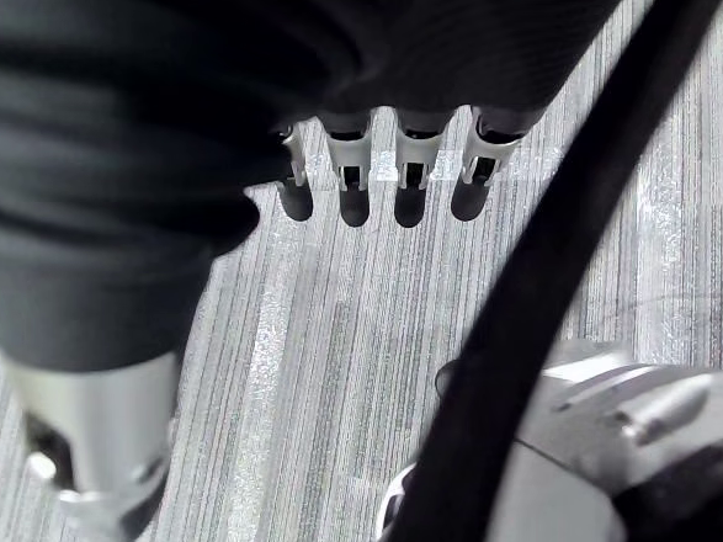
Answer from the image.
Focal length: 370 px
- Which is nearest the camera out of the spot at (x=584, y=107) and the spot at (x=556, y=492)?
= spot at (x=556, y=492)
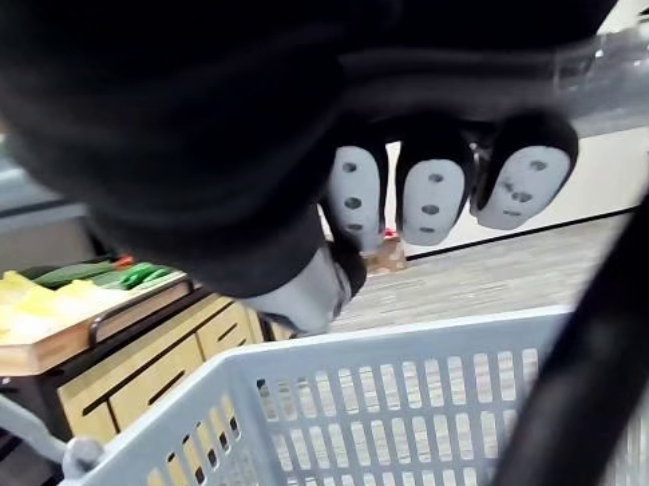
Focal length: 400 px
- Which is nearest the camera out of the spot at (x=448, y=67) and the spot at (x=254, y=383)?
= spot at (x=448, y=67)
